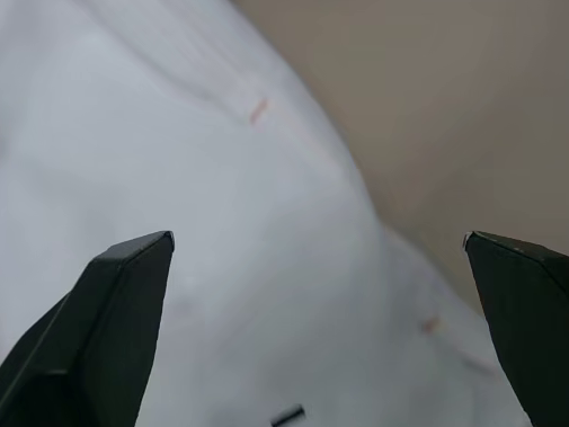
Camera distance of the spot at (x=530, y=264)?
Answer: About 8.1 cm.
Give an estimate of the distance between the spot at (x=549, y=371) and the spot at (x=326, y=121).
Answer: About 15.9 cm.
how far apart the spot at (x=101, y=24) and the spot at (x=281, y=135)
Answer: About 12.5 cm.
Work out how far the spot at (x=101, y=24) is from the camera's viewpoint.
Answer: About 24.5 cm.
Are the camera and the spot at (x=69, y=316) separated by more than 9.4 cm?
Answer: No.
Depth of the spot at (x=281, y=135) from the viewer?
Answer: About 21.2 cm.
